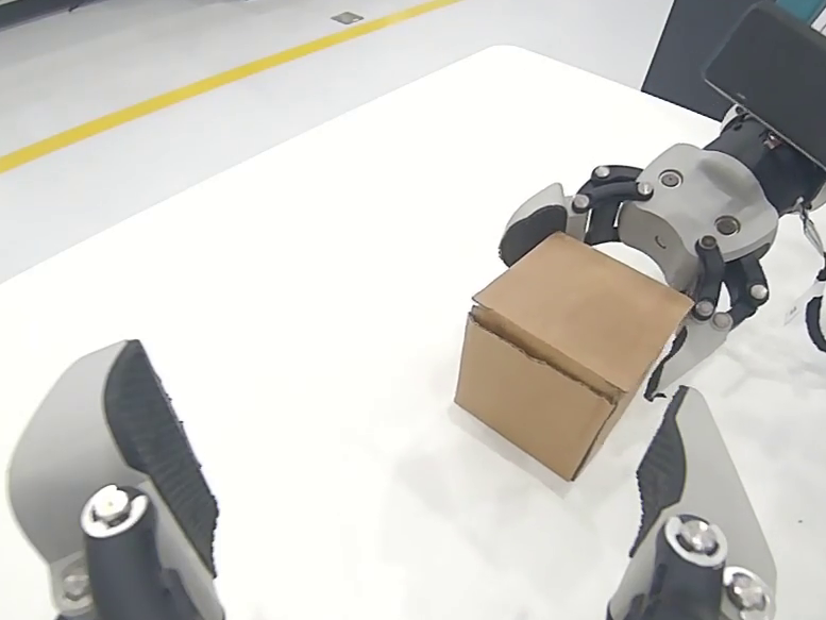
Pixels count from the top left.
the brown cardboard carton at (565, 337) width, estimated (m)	0.082
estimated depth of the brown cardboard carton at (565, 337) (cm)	22.8
